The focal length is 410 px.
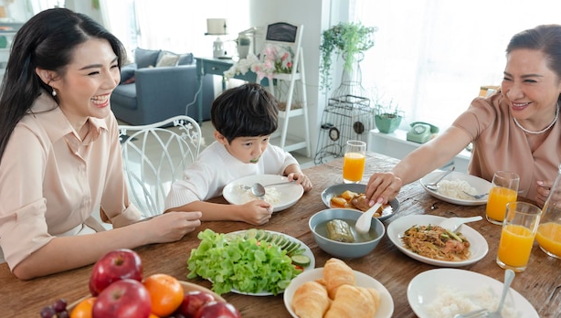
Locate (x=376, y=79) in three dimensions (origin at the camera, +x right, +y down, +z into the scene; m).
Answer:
(0.91, -0.76, 3.83)

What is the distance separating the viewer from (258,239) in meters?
1.07

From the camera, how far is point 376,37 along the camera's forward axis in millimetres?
3732

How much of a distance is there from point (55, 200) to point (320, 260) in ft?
2.79

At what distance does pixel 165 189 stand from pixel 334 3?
237 centimetres

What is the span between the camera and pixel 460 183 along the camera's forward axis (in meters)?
1.48

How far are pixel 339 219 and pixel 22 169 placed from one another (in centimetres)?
86

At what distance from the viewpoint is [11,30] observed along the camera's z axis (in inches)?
159

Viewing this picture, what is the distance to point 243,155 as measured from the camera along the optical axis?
151 centimetres

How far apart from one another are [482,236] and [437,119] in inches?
98.4

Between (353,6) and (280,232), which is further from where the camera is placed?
(353,6)

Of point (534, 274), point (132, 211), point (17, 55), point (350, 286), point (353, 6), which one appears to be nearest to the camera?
point (350, 286)

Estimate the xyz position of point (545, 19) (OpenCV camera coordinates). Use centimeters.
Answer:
(181, -95, 275)

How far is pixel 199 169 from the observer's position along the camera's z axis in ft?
4.67

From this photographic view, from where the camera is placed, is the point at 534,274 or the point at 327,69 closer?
the point at 534,274

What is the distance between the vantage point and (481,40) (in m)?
3.08

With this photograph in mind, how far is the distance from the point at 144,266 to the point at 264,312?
34 cm

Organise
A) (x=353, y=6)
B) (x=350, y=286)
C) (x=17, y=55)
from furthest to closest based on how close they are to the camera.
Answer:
(x=353, y=6) > (x=17, y=55) > (x=350, y=286)

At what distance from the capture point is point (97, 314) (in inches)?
21.6

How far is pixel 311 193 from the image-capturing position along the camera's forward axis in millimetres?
1476

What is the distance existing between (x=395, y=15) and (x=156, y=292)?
11.5 feet

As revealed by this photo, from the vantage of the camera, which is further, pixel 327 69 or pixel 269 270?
pixel 327 69

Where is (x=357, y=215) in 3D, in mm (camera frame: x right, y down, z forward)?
(218, 159, 1144)
